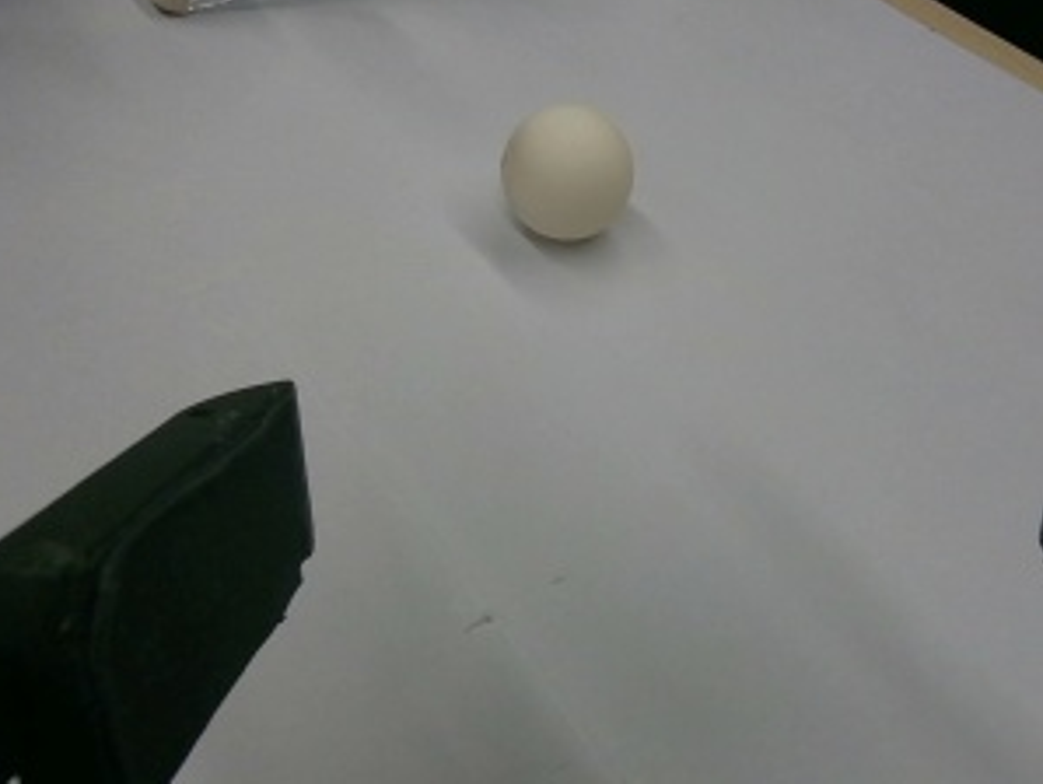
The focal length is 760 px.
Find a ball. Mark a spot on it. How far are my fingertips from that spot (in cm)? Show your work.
Where the fingertips would meet: pixel (671, 407), depth ≈ 11.2 cm
Ball: pixel (568, 169), depth ≈ 21.2 cm
Ahead = object depth − fingertip depth = 21.2 − 11.2 = 10.0 cm
Right of the fingertips ≈ -2.1 cm
Down from the fingertips ≈ -6.0 cm
Distance = √(ahead² + right² + down²) = √(10.0² + (-2.1)² + (-6.0)²) = 11.8 cm
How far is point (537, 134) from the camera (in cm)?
21.5
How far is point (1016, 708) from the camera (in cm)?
16.6
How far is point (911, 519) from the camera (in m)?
0.19
